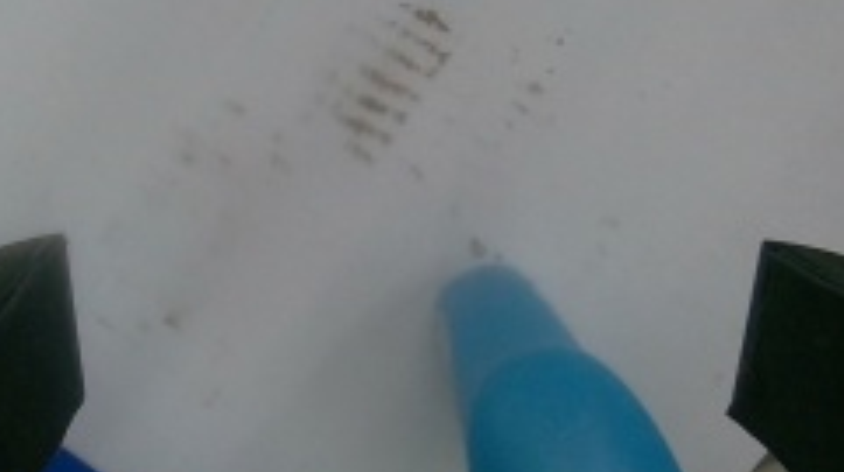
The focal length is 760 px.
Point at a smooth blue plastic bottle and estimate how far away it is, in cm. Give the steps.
Pixel: (572, 470)
Edge pixels: (469, 466), (637, 406)
Span in pixels = sqrt((637 - 469)^2 + (466 - 406)^2) = 178 px
Physical span: about 4.6 cm
Distance = focal length * physical span / span in pixels = 760 * 4.6 / 178 = 19.6 cm
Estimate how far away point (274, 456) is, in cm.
35.9
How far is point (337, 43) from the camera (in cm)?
33.7
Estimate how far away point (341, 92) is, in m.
0.339
